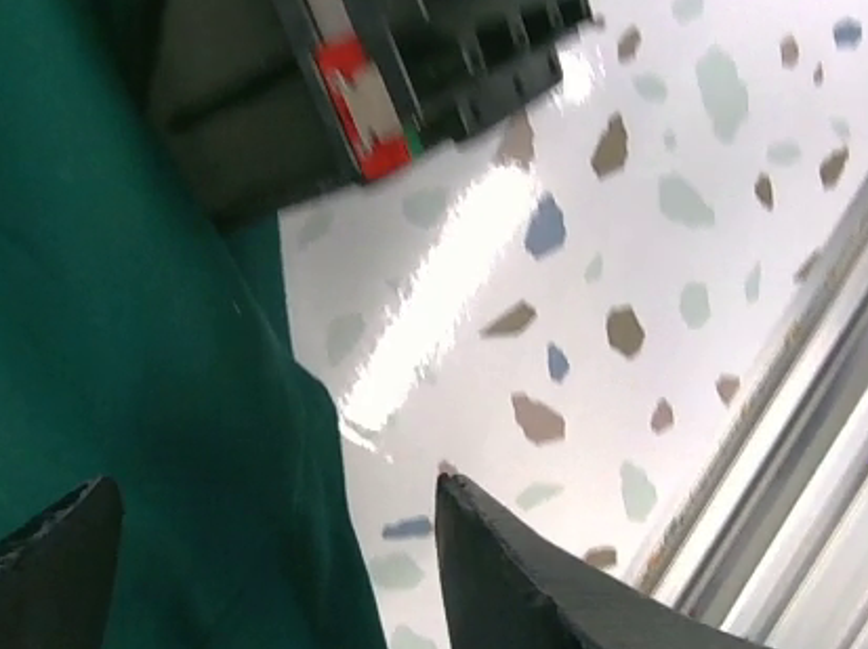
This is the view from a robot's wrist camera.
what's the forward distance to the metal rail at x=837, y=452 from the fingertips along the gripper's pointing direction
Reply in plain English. Ignoring sideways offset, the metal rail at x=837, y=452 is ahead of the fingertips along the approach axis by 7.5 cm.
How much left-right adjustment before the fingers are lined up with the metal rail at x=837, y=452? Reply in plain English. I need to move sideways to line up with the metal rail at x=837, y=452, and the move is 18.2 cm to the right.
